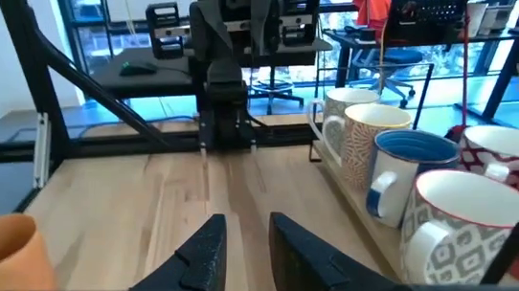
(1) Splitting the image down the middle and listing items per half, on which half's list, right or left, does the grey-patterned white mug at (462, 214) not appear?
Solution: left
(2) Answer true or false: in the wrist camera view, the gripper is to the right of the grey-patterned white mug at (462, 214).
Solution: false
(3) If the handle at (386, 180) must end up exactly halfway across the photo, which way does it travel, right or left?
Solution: left
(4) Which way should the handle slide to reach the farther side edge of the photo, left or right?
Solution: left
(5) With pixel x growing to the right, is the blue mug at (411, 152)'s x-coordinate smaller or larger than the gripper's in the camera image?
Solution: larger
